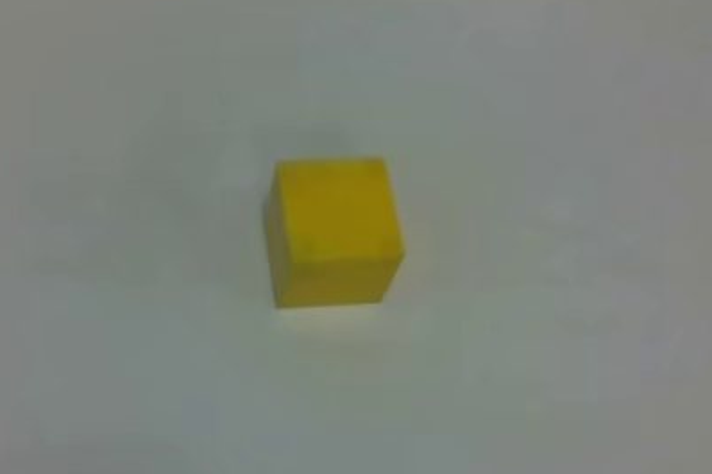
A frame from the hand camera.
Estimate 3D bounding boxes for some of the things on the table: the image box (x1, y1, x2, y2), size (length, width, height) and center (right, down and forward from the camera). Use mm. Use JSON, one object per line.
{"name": "yellow cube", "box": [265, 159, 404, 308], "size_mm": [40, 40, 38], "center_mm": [-10, 1, 376]}

